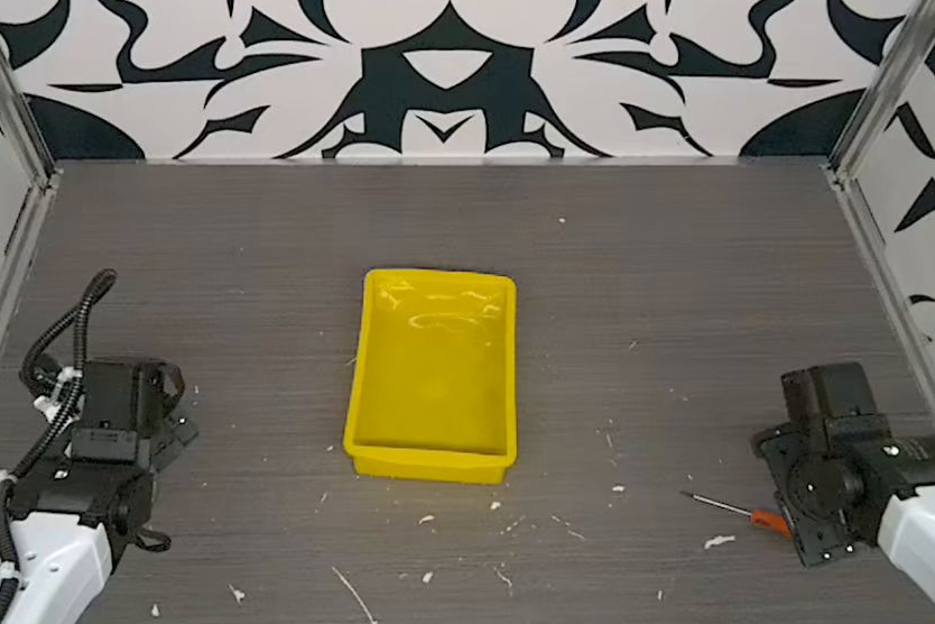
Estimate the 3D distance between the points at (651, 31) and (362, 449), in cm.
66.3
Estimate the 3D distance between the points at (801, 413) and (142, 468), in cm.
53.0
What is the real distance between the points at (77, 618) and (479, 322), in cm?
61.1
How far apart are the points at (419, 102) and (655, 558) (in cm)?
64.7
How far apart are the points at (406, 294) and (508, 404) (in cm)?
23.0
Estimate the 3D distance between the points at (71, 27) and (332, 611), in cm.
78.9
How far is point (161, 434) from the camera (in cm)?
77.5
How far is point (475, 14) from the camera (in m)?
1.102
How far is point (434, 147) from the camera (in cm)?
125.7
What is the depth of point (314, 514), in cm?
90.7
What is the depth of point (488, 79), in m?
1.181
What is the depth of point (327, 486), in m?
0.934
